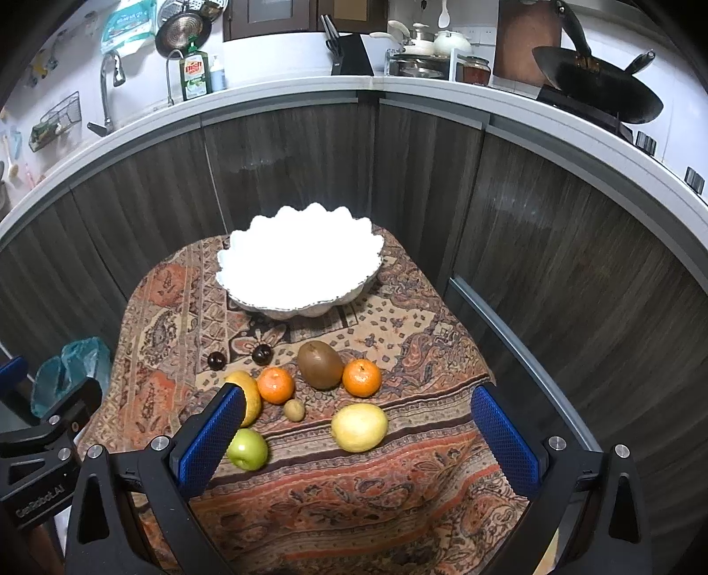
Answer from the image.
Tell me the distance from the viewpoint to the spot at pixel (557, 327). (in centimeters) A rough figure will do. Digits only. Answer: 35
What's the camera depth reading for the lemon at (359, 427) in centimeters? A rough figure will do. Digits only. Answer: 26
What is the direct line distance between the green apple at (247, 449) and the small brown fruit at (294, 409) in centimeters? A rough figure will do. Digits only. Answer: 8
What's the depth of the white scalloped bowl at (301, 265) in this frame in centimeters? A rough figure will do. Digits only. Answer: 50
